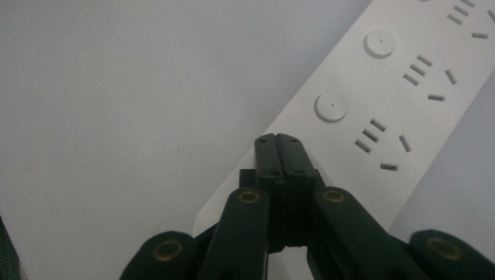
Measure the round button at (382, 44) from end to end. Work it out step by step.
Actual size ~ 1.5 cm
Endpoints: (364, 44), (395, 44)
Size in the image = 395 - 364 = 31 px
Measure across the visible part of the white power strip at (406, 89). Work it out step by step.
Actual size ~ 6.6 cm
Endpoints: (342, 40), (455, 127)
Size in the image = sqrt((455 - 342)**2 + (127 - 40)**2) = 143 px
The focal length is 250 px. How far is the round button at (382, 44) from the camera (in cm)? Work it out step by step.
Depth = focal length * actual size / size in the image = 250 * 1.5 / 31 = 12.1 cm
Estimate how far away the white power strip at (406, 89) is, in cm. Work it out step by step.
Depth = focal length * actual size / size in the image = 250 * 6.6 / 143 = 11.5 cm
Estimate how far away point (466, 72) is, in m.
0.123
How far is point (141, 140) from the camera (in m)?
0.146
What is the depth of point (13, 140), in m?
0.145
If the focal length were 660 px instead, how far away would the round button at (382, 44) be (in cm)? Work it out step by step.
Depth = focal length * actual size / size in the image = 660 * 1.5 / 31 = 31.9 cm
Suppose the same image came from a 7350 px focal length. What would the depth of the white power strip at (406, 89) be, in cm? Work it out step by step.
Depth = focal length * actual size / size in the image = 7350 * 6.6 / 143 = 339.2 cm
